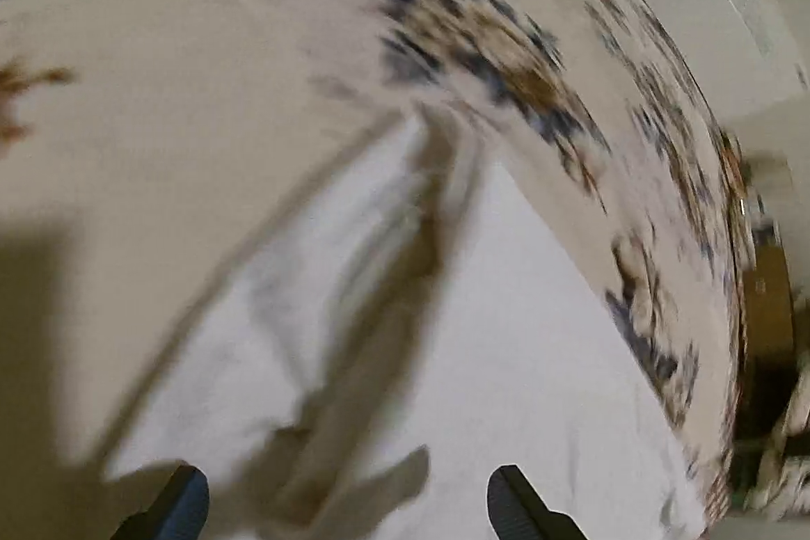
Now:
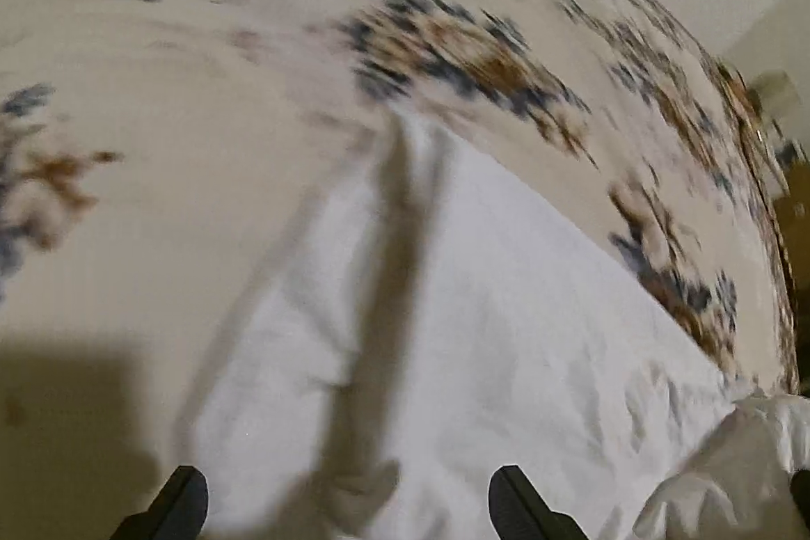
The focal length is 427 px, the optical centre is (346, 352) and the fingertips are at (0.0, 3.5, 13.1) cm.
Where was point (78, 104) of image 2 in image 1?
[47, 4]
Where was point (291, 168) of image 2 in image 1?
[287, 138]
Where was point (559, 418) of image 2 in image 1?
[542, 466]
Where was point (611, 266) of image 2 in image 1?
[606, 322]
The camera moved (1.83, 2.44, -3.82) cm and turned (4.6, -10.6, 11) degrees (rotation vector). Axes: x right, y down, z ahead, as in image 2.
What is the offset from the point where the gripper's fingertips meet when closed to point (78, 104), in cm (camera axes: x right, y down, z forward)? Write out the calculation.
Same point in image 1: (47, 4)
Lens distortion: too large to triangulate
Depth ≈ 17.1 cm
Right of the camera ≈ -14.8 cm
Down from the camera ≈ -13.7 cm
From the fingertips = (right, down, depth) - fingertips = (-14.8, -13.7, 17.1) - (0.0, 3.5, 13.1) = (-14.8, -17.2, 4.0) cm
Between the fingers? no
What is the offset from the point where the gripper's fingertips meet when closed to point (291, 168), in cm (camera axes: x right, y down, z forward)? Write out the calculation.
Same point in image 1: (287, 138)
Lens distortion: too large to triangulate
Depth ≈ 19.5 cm
Right of the camera ≈ -2.7 cm
Down from the camera ≈ -9.1 cm
From the fingertips = (right, down, depth) - fingertips = (-2.7, -9.1, 19.5) - (0.0, 3.5, 13.1) = (-2.7, -12.6, 6.4) cm
Between the fingers? no
